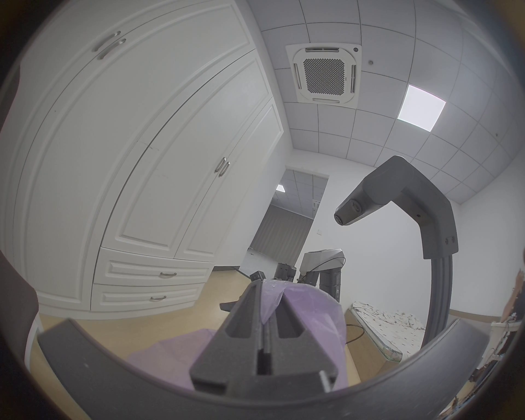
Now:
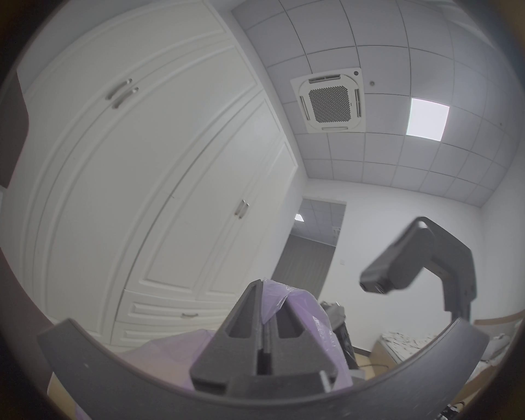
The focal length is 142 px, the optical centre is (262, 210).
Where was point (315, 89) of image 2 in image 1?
[311, 58]
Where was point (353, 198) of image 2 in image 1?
[336, 173]
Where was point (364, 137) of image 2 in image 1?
[354, 114]
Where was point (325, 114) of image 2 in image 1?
[317, 85]
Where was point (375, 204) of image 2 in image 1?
[356, 181]
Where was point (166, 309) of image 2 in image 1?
[144, 268]
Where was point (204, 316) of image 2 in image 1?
[182, 276]
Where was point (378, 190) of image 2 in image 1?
[361, 168]
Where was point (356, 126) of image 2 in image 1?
[347, 102]
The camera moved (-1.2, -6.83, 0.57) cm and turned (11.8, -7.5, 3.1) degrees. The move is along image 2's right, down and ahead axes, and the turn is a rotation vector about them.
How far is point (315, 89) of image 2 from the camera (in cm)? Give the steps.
In image 1: (311, 58)
Lens distortion: too large to triangulate
Depth by eye ≈ 137.5 cm
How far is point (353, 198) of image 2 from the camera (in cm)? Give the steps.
In image 1: (336, 173)
Lens distortion: too large to triangulate
Depth by eye ≈ 239.1 cm
